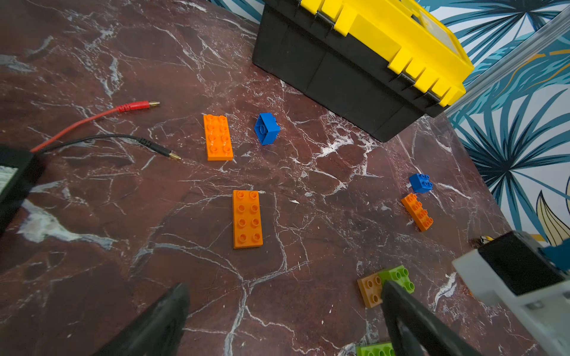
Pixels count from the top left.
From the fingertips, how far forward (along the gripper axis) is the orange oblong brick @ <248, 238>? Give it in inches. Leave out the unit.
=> 4.3
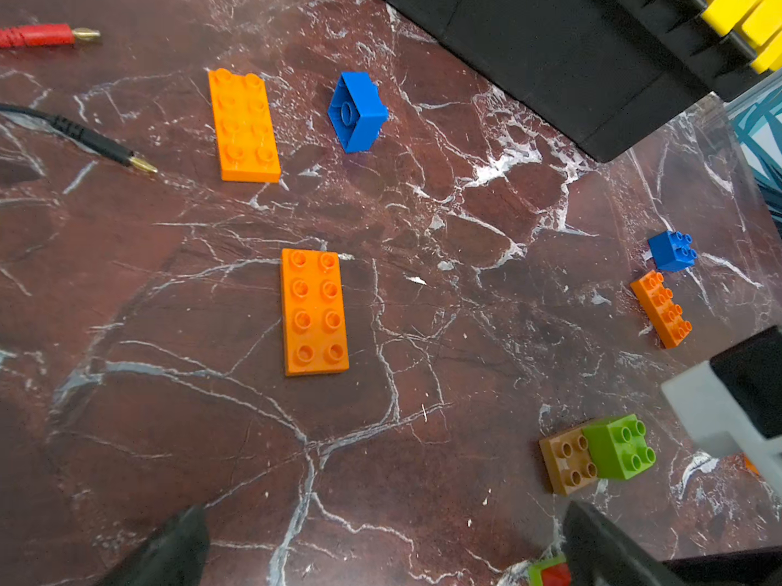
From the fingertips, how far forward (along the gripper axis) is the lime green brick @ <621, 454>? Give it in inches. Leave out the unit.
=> 4.2
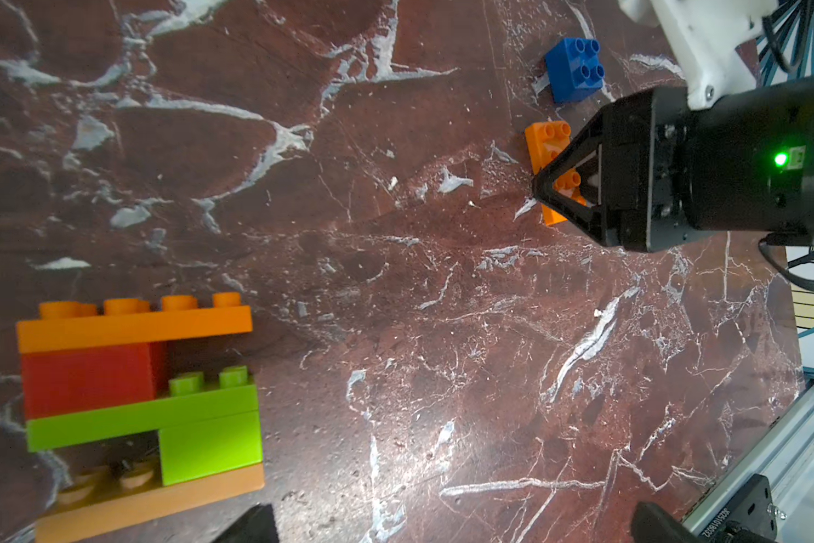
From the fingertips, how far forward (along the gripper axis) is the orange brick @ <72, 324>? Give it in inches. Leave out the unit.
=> 1.7
